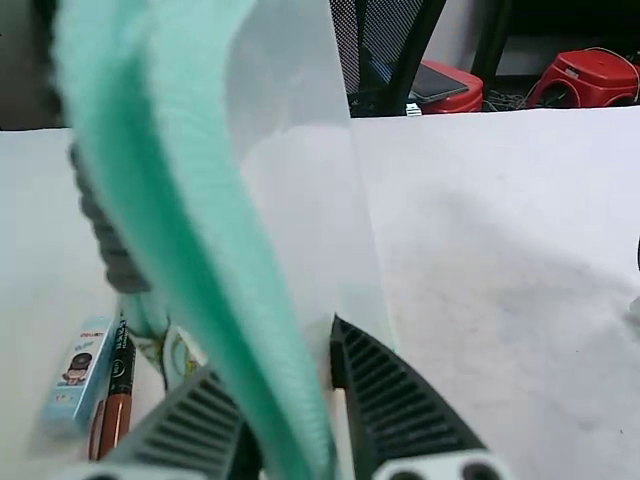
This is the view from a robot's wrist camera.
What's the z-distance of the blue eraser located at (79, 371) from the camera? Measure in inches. 8.7 inches
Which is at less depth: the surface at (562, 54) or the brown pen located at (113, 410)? The brown pen located at (113, 410)
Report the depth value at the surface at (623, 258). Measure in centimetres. 32.4 centimetres
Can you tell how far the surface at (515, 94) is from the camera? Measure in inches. 74.6 inches
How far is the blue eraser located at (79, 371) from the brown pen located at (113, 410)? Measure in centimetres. 2.8 centimetres
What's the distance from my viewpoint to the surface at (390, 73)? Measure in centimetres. 70.4 centimetres
